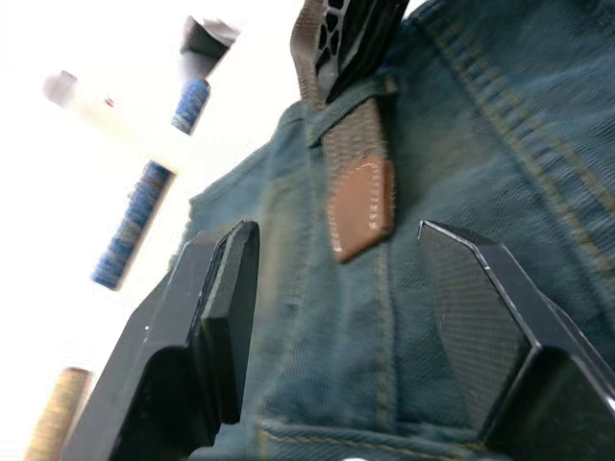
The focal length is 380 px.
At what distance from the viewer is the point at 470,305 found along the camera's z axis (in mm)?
71

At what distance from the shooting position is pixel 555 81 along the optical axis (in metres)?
0.110

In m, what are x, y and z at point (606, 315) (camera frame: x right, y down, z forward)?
(0.062, 0.018, 0.076)

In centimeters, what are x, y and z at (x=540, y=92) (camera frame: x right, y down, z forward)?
(7.1, -4.1, 11.1)

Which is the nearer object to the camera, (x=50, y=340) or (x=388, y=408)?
(x=388, y=408)

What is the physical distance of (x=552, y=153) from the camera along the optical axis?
0.097 metres

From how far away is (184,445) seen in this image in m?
0.060

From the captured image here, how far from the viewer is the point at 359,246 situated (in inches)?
5.08

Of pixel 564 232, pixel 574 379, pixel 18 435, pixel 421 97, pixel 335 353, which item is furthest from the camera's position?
pixel 18 435

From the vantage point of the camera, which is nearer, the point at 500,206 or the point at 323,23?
the point at 500,206

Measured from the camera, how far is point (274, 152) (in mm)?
265

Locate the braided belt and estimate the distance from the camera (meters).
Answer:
(351,126), 0.161 meters

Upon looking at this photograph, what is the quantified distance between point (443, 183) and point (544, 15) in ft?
0.218

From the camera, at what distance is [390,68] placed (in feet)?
0.557

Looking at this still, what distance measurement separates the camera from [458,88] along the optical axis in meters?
0.139

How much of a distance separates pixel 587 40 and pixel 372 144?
72 millimetres

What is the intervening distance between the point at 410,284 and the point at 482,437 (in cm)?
4.7

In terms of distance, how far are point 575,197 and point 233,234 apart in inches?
3.11
